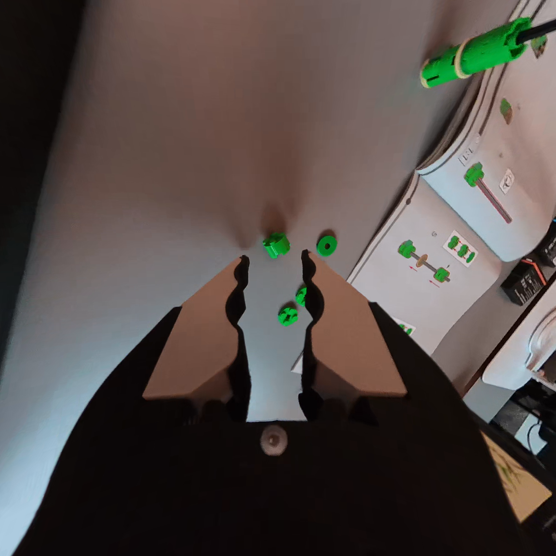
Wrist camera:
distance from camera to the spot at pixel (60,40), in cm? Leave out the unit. 9.1
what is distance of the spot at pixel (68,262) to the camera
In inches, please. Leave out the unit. 5.0
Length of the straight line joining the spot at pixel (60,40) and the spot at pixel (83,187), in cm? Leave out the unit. 5.5
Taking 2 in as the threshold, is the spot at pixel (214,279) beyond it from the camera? yes
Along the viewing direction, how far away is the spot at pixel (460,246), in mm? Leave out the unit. 220
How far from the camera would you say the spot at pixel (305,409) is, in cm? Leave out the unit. 23.8
